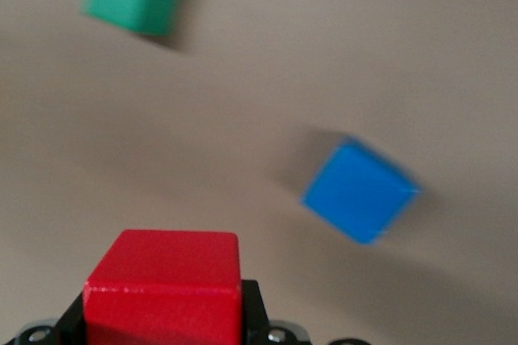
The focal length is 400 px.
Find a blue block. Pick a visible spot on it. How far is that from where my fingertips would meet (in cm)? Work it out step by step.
Where the fingertips would meet: at (175, 301), depth: about 16.4 cm
Blue block: at (358, 192), depth: about 23.6 cm
Ahead = object depth - fingertip depth = 23.6 - 16.4 = 7.2 cm
Right of the fingertips: about 10.5 cm
Down from the fingertips: about -3.9 cm
Straight-line distance = sqrt(ahead^2 + right^2 + down^2) = sqrt(7.2^2 + 10.5^2 + (-3.9)^2) = 13.3 cm
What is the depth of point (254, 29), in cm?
28.6
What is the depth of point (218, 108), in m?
0.308
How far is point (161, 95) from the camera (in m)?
0.325
